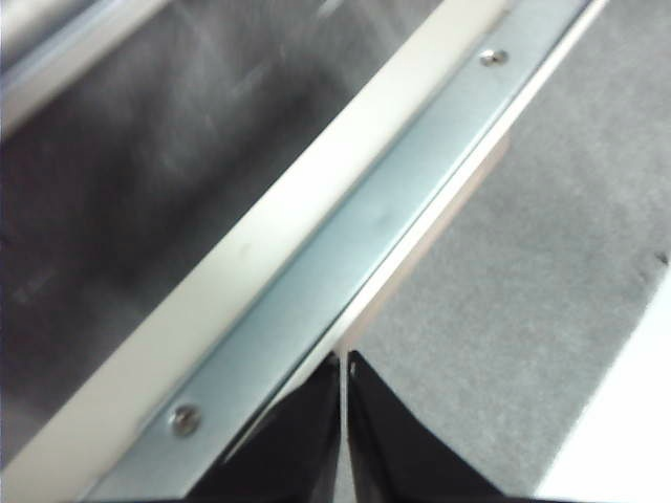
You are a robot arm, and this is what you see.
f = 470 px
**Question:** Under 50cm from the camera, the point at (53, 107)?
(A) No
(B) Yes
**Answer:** B

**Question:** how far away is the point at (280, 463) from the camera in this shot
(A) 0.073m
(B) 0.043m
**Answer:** A

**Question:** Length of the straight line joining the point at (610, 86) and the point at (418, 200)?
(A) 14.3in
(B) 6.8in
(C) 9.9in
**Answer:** C

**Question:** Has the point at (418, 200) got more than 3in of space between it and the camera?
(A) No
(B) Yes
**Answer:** B

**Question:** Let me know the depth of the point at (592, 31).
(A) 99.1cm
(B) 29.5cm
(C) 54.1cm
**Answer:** B

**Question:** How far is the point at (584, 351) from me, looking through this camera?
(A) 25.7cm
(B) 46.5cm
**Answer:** A

